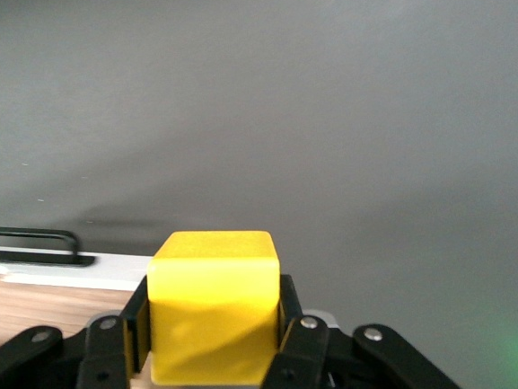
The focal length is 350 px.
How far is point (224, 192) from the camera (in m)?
0.51
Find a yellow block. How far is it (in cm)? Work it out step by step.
Location: (214, 294)
Opposite edges: (150, 309), (277, 307)
Apparent span = sqrt((277 - 150)^2 + (309 - 307)^2) = 127 px
Actual span ≈ 4.7 cm
Depth = focal length * actual span / apparent span = 350 * 4.7 / 127 = 13.0 cm
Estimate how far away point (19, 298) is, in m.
0.41
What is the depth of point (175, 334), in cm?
12.9
